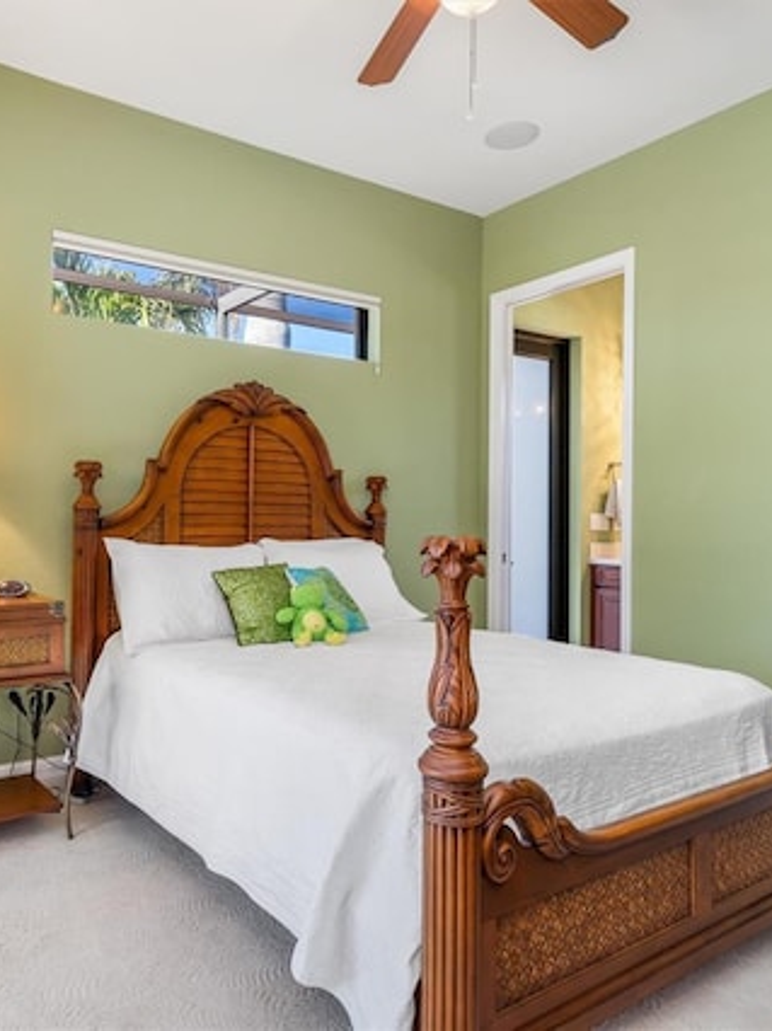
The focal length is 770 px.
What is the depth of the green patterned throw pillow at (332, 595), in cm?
326.4
